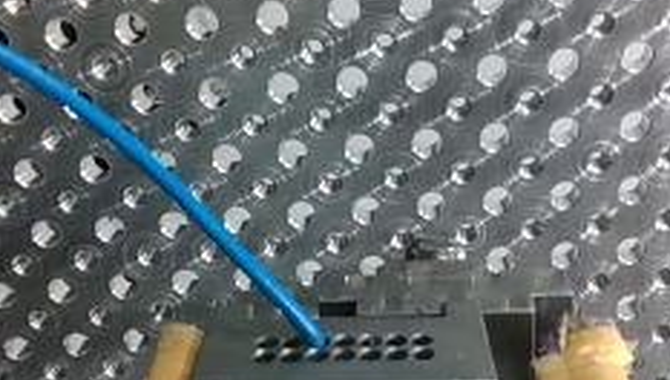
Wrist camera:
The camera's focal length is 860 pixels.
1. Is the surface at (616,4) less than 18 centimeters from the camera? True or false?
false
2. Does the surface at (429,107) sit beyond the 10 centimeters mark from the camera? True or false?
true
3. Could you estimate how far the surface at (102,318) is from the camera, in centimetres? Reply in plain English.
Maybe 33.4 centimeters.
4. So how far away from us is the surface at (432,24) in this picture, in centimetres? Reply in plain English.
27.7 centimeters, roughly.
5. distance from the surface at (102,318) to the surface at (127,10), in centimetres? Reply in plain English.
Estimated: 11.9 centimeters.
6. What's the distance from my viewpoint to the surface at (145,133), in centimetres? Reply in plain English.
It's about 30.2 centimeters away.
